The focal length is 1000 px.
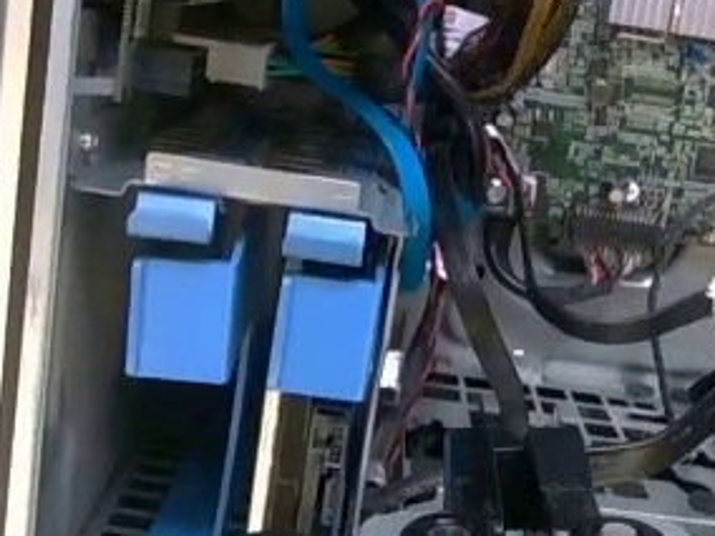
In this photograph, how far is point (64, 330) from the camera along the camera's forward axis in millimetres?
222

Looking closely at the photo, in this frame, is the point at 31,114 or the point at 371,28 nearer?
the point at 31,114

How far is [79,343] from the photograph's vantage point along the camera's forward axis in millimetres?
239

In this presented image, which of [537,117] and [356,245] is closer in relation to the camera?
[356,245]

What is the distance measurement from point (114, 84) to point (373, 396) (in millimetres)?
88

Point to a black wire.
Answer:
(461, 300)

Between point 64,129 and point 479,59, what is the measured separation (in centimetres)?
11.9

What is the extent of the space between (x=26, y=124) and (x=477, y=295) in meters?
0.11

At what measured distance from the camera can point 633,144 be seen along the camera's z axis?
13.13 inches

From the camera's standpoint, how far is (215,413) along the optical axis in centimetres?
33.8

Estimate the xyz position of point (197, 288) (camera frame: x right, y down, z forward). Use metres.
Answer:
(-0.033, 0.004, 0.212)

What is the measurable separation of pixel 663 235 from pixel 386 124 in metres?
0.14

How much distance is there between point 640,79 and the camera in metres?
0.33

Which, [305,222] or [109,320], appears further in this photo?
[109,320]

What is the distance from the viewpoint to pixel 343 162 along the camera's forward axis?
22.5 cm

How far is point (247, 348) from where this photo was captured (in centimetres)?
23.5

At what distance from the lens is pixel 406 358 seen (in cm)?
28.3

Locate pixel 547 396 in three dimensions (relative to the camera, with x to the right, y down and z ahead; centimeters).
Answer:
(6.8, 4.5, 36.0)
